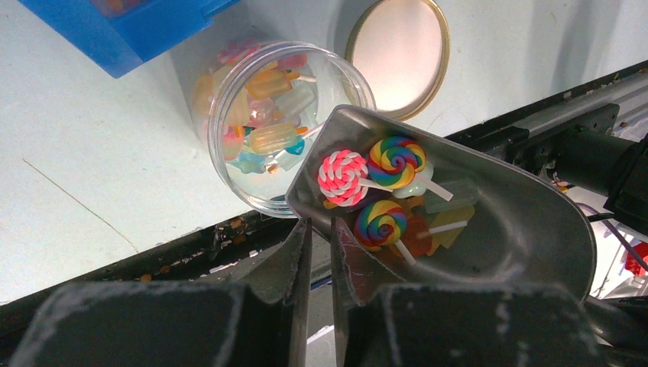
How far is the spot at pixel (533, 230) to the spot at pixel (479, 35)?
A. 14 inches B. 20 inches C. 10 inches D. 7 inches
D

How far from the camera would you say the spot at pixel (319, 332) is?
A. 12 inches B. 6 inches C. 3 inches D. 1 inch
A

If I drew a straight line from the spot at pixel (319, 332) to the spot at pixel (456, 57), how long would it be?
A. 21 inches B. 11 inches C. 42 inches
B

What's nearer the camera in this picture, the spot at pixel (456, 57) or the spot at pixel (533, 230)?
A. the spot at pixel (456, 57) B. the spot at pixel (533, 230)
B

